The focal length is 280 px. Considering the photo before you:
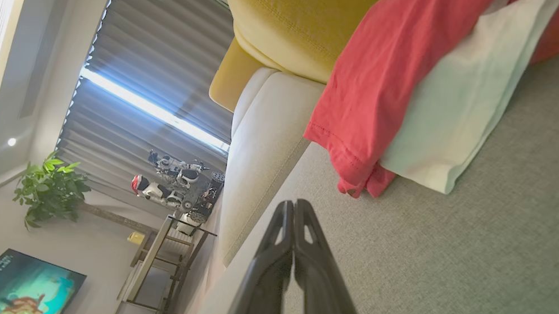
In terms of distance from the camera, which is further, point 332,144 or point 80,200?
point 80,200

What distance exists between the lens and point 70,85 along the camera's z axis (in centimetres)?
350.6

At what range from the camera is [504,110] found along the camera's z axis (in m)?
0.164

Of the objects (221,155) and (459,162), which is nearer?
(459,162)

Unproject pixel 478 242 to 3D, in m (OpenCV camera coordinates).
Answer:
(0.107, 0.046, 0.139)

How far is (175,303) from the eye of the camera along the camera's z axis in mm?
2599

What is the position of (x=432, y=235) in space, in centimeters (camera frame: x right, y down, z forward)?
(9.5, 4.9, 16.3)

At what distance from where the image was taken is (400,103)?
0.181 m

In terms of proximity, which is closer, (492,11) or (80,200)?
(492,11)

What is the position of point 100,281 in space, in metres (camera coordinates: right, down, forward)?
(-1.775, 1.237, 2.671)

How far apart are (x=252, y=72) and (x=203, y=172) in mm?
1470

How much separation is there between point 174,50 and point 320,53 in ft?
11.371

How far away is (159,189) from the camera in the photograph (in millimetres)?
3839

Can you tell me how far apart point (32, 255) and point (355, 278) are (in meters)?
3.506

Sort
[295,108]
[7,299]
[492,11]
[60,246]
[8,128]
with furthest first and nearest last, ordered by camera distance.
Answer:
[8,128], [60,246], [7,299], [295,108], [492,11]

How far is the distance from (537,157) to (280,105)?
80.8 cm

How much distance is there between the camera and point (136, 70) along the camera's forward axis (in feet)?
11.754

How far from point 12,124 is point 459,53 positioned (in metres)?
4.422

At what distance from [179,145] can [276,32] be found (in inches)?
142.38

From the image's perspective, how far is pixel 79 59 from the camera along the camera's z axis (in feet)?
11.276

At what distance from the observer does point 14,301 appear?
2126mm

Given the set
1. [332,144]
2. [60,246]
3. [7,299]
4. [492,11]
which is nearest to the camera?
[492,11]

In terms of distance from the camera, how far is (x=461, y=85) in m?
0.170
